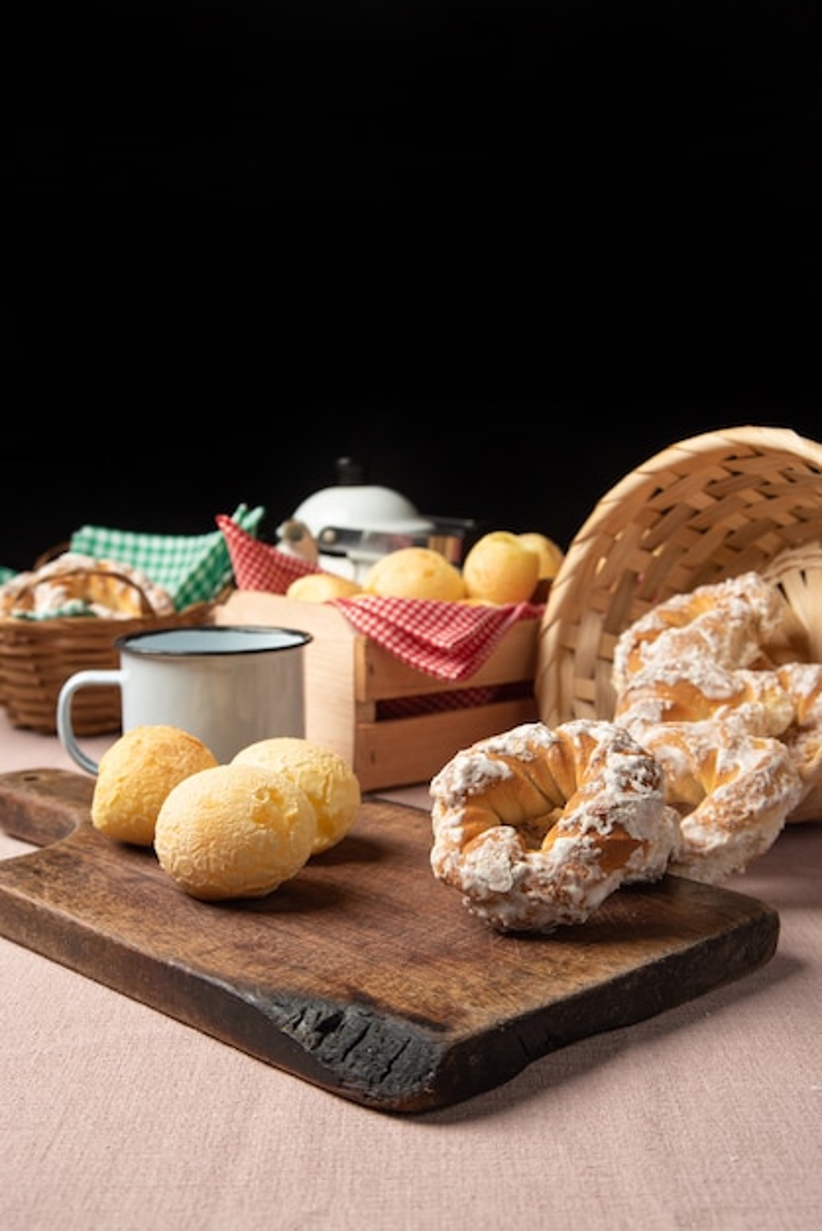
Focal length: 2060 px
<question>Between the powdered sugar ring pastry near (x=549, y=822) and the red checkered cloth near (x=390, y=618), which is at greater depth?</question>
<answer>the red checkered cloth</answer>
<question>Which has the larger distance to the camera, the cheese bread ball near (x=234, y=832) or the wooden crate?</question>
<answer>the wooden crate</answer>
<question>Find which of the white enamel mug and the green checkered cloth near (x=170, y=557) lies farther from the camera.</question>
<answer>the green checkered cloth</answer>
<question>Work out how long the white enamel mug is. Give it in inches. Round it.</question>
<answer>approx. 5 inches</answer>
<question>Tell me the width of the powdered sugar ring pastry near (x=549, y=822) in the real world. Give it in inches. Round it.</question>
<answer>approx. 4 inches</answer>
